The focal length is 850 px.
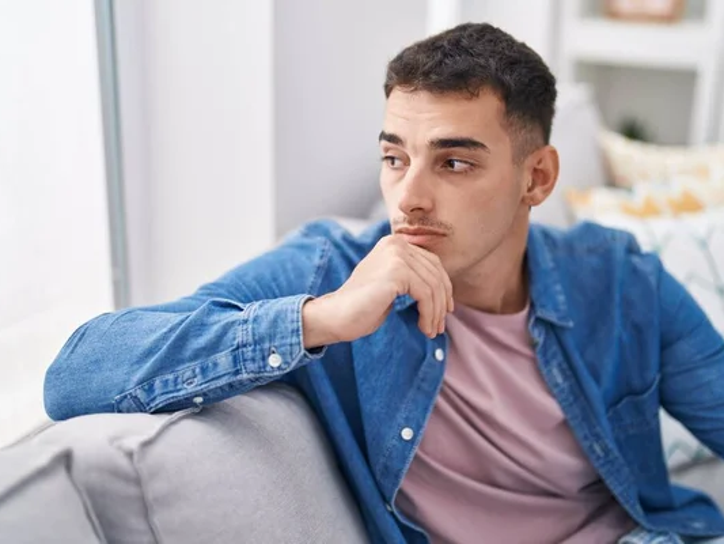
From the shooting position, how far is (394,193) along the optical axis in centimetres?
115

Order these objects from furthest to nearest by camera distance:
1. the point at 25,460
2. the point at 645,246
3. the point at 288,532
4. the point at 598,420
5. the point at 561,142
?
the point at 561,142, the point at 645,246, the point at 598,420, the point at 288,532, the point at 25,460

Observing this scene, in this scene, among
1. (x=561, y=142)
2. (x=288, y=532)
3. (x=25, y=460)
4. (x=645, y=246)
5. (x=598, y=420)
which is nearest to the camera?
(x=25, y=460)

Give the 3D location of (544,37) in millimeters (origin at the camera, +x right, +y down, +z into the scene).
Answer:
(625, -805, 2900)

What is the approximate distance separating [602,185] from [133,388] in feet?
5.27

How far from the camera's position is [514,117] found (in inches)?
46.9

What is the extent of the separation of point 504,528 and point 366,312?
44 centimetres

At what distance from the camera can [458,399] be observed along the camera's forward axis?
4.04 ft

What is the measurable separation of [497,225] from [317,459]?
41 centimetres

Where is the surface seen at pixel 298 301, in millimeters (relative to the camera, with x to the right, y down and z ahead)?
(-74, 34, 985)

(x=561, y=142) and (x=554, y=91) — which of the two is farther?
(x=561, y=142)

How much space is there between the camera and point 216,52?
1.56m

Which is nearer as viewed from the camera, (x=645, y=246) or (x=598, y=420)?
(x=598, y=420)

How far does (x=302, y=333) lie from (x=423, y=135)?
34 cm

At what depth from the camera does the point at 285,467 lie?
38.6 inches

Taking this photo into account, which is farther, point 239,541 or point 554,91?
point 554,91

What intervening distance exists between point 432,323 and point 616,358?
0.42 metres

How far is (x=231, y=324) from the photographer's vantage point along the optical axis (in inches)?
38.6

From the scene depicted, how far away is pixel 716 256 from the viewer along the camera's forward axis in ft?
5.68

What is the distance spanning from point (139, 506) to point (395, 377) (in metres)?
0.45

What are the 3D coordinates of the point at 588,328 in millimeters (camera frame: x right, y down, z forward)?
(356, 88, 1323)

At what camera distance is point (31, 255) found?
52.2 inches

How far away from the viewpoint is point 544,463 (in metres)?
1.24
